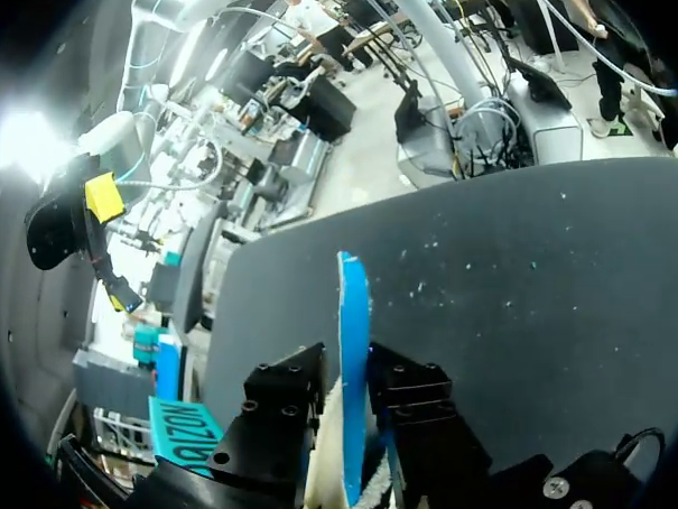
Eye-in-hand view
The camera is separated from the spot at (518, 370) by 10.9 cm.
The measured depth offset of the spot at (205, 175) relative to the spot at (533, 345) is 326.7 cm.
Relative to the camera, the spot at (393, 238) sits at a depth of 22.8 cm.
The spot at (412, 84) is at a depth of 77.1 cm.
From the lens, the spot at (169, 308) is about 163.1 cm away.
